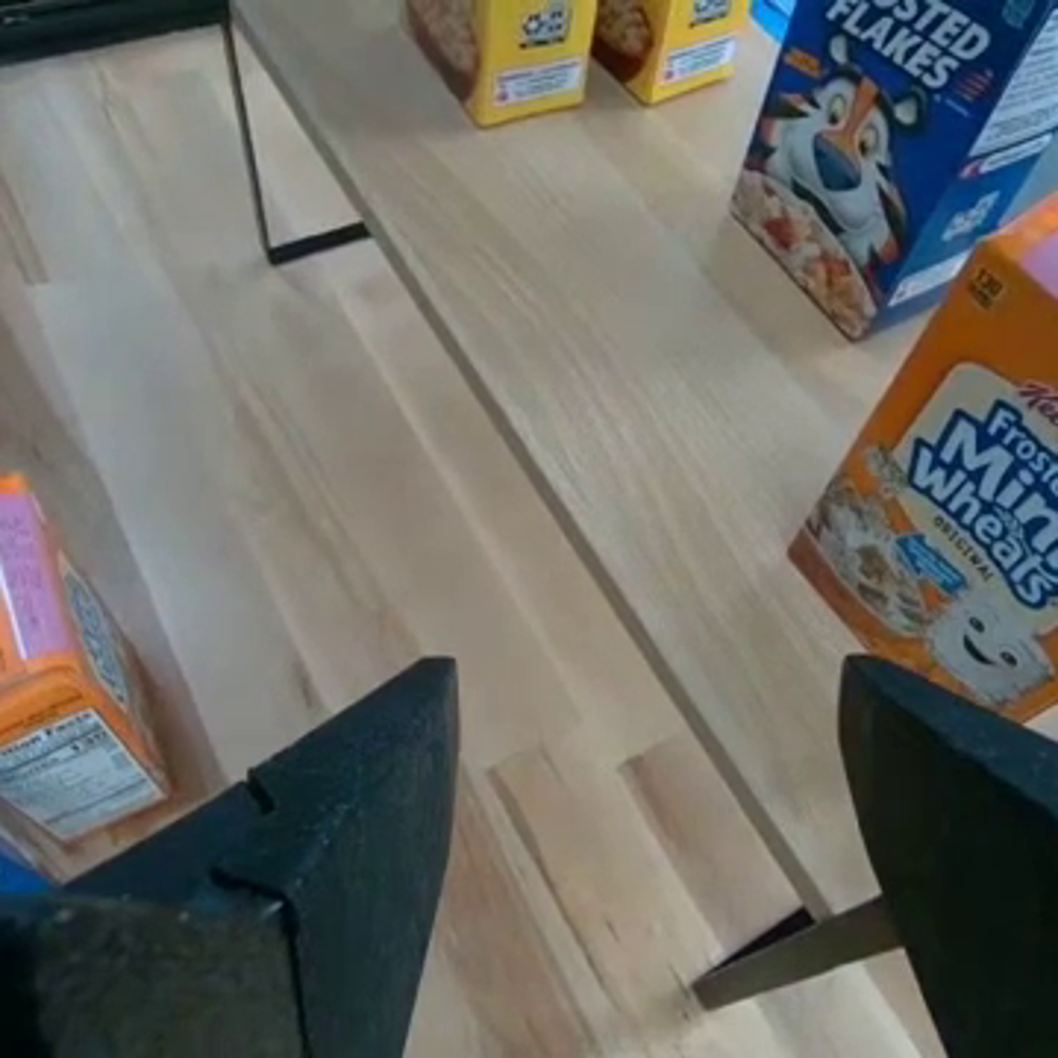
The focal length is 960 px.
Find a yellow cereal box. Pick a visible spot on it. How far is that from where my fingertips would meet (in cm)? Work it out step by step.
Where the fingertips would meet: pixel (663, 692), depth ≈ 10.9 cm
Yellow cereal box: pixel (504, 45), depth ≈ 31.5 cm
Forward = object depth - fingertip depth = 31.5 - 10.9 = 20.6 cm
Right of the fingertips ≈ -3.3 cm
Down from the fingertips ≈ -17.9 cm
Straight-line distance = √(forward² + right² + down²) = √(20.6² + (-3.3)² + (-17.9)²) = 27.5 cm
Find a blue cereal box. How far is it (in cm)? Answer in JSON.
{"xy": [927, 86], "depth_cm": 24.9}
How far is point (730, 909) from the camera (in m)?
0.360
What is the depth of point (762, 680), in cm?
24.8
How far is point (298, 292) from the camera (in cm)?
48.8
